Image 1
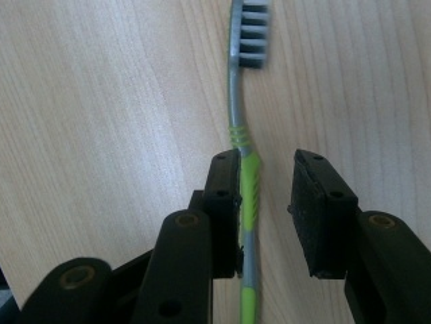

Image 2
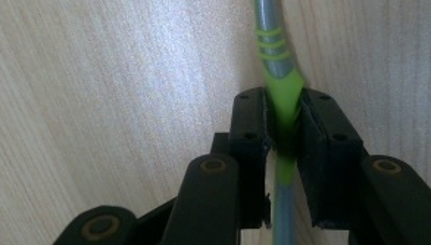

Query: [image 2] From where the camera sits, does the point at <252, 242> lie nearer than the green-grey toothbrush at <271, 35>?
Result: no
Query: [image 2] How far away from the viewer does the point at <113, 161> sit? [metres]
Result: about 0.125 m
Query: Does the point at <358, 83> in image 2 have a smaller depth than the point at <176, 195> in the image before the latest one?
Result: yes
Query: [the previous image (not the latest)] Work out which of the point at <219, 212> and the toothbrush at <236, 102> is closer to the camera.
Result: the point at <219, 212>
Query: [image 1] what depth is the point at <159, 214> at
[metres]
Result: about 0.156 m
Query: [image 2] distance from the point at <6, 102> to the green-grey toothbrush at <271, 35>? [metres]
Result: about 0.097 m
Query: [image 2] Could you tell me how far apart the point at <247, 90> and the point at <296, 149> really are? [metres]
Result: about 0.025 m
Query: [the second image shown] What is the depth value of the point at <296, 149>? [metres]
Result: about 0.093 m
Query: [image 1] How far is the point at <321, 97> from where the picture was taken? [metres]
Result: about 0.137 m
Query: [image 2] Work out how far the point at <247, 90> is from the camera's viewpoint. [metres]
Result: about 0.103 m
